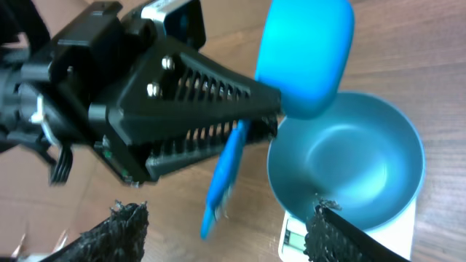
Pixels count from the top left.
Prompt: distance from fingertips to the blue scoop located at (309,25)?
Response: 101 millimetres.

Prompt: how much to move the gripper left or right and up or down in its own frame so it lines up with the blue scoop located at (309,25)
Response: 40 millimetres right; 70 millimetres up.

